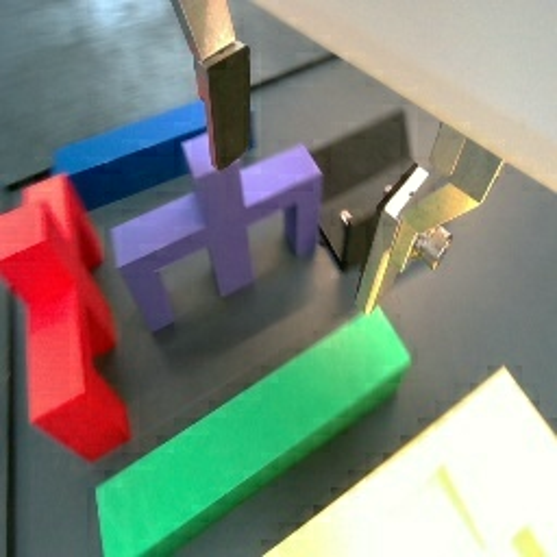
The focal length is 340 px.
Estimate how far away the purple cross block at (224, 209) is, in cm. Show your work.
True size ≈ 15.3 cm
Edges: (115, 263), (315, 166)
Apparent size = √((315 − 115)² + (263 − 166)²) = 222 px
Depth = focal length × true size / apparent size = 340 × 15.3 / 222 = 23.4 cm
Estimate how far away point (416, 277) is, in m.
0.292
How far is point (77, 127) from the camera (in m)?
0.375
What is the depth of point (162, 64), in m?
0.388
